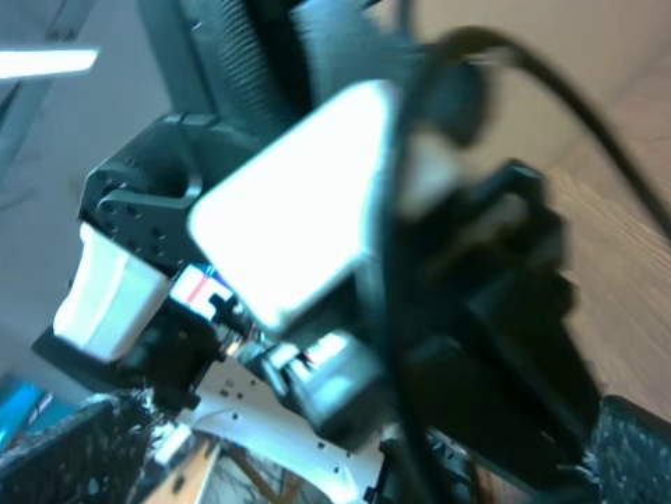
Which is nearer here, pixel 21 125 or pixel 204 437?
pixel 204 437

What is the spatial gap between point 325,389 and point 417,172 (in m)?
0.069

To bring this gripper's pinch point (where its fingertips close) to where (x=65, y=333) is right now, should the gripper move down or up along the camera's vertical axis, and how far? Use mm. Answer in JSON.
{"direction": "down", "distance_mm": 27}

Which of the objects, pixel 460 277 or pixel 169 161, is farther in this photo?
pixel 169 161

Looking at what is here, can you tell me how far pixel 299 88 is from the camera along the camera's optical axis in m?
0.149

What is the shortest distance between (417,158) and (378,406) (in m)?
0.073

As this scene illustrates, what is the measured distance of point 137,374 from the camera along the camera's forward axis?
387 millimetres

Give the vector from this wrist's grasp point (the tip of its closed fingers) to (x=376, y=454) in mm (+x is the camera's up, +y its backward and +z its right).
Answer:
(-163, -348, 33)

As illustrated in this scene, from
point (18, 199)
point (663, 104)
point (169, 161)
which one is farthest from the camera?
point (18, 199)

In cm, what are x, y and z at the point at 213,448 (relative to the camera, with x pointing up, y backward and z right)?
(-74.5, -176.9, -45.9)

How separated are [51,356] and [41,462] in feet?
1.151

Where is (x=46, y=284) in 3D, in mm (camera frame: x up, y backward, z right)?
(-280, -4100, -2453)

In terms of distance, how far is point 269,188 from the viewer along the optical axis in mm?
70

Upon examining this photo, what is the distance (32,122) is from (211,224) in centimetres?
435.2

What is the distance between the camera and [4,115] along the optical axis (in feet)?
11.814

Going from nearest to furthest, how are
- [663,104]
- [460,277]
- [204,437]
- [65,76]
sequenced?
[460,277]
[663,104]
[204,437]
[65,76]

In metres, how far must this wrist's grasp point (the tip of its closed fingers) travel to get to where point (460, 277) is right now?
0.045

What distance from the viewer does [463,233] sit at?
0.416ft

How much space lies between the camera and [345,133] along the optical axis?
7.0 cm

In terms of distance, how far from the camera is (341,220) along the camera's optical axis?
0.219 ft

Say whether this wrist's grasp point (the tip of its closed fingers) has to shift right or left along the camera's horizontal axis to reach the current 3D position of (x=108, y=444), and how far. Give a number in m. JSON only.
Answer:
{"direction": "left", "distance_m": 0.047}

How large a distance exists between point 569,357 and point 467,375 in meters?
0.025

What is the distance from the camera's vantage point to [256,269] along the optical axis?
0.222 feet

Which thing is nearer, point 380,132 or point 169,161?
point 380,132

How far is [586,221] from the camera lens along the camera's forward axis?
2.211ft

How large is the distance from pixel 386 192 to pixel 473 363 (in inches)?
2.45

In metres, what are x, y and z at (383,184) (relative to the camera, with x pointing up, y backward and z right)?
(0.010, -0.066, 0.007)
